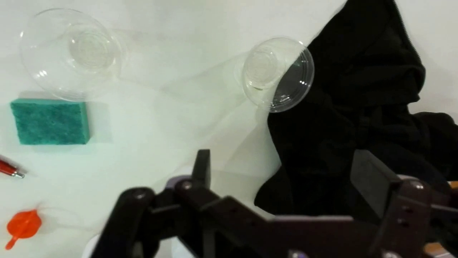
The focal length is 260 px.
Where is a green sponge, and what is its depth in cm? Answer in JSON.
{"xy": [52, 122], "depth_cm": 35.5}
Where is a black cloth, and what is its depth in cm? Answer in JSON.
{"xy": [339, 125], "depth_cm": 40.3}
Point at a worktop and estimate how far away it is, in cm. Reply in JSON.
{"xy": [142, 143], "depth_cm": 41.4}
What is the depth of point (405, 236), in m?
0.08
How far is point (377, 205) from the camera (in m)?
0.13
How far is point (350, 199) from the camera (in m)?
0.41
